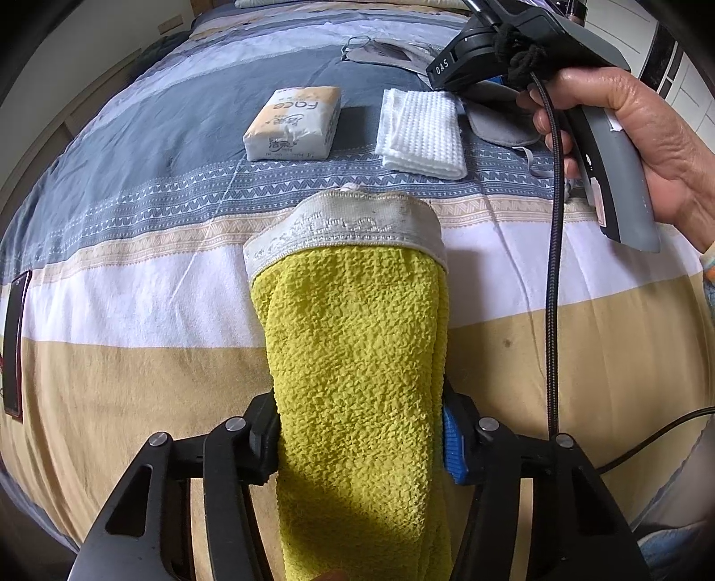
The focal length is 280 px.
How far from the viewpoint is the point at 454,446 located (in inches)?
2.90

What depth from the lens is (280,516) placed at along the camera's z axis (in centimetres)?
6.9

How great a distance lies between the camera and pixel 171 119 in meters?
0.19

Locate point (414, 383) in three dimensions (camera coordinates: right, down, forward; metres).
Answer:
(0.017, 0.025, 0.081)

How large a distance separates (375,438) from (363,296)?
4.4 centimetres

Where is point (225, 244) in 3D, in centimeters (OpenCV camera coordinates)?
(-6.8, -3.0, 12.8)

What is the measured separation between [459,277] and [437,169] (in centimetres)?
6.7

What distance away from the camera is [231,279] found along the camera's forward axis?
0.397ft

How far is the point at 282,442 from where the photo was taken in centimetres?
7.6

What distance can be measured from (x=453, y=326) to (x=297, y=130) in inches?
5.30

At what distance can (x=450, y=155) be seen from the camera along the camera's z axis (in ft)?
0.44

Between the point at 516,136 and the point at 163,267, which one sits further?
the point at 516,136

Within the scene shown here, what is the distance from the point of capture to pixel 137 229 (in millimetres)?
133

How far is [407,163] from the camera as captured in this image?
0.14m

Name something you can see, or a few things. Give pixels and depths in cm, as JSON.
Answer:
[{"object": "yellow mitt", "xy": [357, 357], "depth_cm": 8.1}, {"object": "striped bedspread", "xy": [133, 380], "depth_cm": 10.1}, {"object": "tissue pack", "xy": [293, 125], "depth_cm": 13.5}]

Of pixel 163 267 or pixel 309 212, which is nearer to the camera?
pixel 309 212

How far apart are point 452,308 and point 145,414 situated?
0.15 metres

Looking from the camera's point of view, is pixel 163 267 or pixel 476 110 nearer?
pixel 163 267
